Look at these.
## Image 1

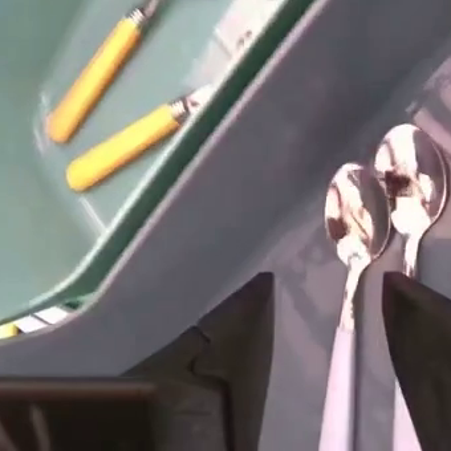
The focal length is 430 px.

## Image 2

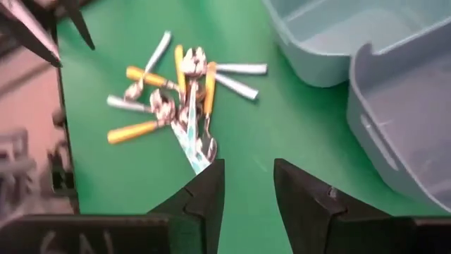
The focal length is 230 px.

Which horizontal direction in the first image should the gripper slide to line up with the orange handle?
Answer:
left
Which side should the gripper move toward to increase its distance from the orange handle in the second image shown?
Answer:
right
